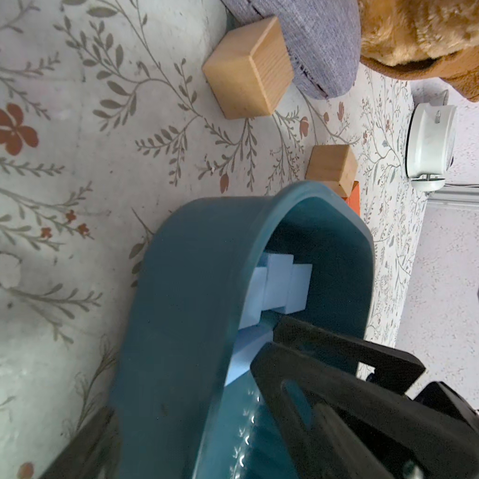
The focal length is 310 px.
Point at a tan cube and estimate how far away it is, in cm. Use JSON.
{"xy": [248, 68], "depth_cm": 14.1}
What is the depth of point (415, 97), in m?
0.488
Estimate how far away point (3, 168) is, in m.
0.098
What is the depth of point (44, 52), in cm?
10.1
